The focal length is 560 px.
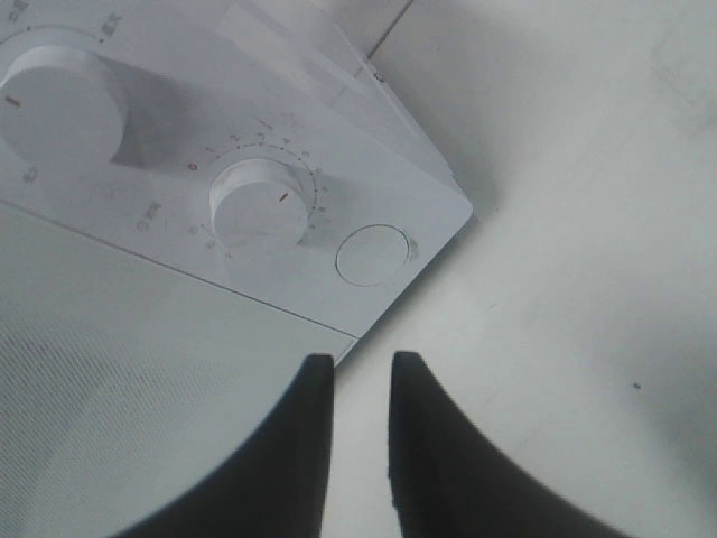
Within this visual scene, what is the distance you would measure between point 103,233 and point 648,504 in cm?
21.1

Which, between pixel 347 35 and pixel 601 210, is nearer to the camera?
pixel 601 210

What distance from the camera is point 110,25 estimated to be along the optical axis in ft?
0.594

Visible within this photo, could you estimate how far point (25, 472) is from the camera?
0.936ft

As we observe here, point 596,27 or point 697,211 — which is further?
point 596,27

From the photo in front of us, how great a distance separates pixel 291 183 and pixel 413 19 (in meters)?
0.276

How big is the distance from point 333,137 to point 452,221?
74mm

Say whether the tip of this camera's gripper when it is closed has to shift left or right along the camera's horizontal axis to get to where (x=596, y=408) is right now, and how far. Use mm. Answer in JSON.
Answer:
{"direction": "right", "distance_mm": 82}

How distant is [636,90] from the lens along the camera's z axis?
0.790 feet

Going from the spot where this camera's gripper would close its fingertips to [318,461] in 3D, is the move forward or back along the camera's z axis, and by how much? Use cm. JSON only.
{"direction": "back", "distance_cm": 3.7}

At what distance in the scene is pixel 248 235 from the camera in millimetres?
218

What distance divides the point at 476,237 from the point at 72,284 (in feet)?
0.601

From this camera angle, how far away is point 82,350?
0.833 feet

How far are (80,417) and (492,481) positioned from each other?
0.260m

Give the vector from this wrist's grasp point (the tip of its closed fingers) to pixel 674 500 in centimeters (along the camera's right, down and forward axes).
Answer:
(9.2, 4.3, 4.5)

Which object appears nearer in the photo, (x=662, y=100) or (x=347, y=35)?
(x=662, y=100)

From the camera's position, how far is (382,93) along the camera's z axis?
0.349 metres

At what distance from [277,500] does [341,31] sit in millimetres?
458

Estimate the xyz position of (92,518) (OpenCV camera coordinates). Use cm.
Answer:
(-15.0, 15.3, 31.9)

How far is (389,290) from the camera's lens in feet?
0.905

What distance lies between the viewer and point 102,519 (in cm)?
32.2

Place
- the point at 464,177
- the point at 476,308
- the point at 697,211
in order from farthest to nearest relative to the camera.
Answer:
the point at 464,177 → the point at 476,308 → the point at 697,211

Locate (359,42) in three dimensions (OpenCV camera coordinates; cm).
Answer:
(0.0, -18.1, 49.8)

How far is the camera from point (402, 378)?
4.08 inches

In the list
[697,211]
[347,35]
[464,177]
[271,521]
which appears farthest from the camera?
[347,35]

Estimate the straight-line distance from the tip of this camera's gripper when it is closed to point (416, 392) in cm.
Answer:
2.5

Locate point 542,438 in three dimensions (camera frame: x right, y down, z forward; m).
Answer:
(0.067, 0.070, 0.205)
